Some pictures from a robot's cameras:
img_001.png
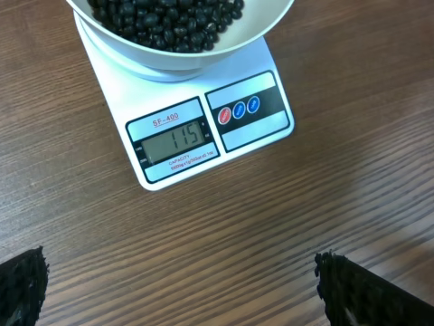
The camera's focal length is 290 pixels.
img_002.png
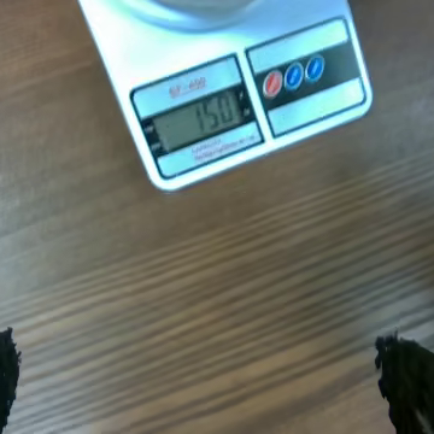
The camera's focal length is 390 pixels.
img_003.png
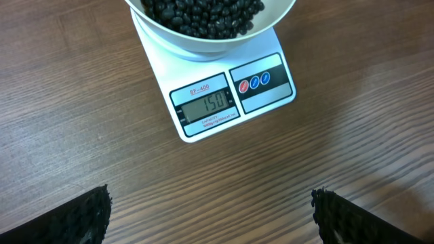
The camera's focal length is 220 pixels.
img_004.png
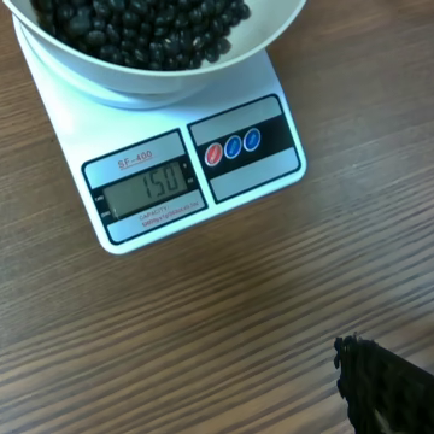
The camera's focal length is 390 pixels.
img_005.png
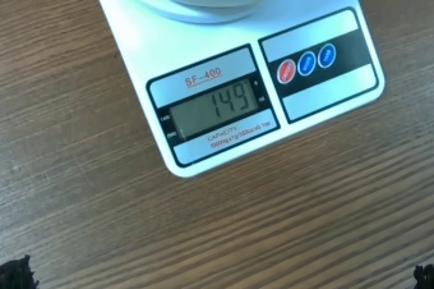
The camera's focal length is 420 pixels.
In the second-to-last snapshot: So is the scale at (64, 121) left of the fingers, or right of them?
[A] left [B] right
[A] left
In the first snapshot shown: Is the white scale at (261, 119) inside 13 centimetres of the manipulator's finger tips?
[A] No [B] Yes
[A] No
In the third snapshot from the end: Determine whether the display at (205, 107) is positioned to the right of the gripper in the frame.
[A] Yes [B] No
[B] No
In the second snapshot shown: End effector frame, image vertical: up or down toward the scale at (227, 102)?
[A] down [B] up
[B] up
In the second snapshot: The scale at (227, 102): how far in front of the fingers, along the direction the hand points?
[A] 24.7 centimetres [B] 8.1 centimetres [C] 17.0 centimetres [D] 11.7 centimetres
[C] 17.0 centimetres
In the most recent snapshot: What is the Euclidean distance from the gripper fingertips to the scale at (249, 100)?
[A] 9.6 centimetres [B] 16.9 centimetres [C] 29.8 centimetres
[B] 16.9 centimetres
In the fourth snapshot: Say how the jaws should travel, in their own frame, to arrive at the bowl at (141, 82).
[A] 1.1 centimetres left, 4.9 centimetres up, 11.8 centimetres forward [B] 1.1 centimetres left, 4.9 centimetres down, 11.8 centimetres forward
[A] 1.1 centimetres left, 4.9 centimetres up, 11.8 centimetres forward
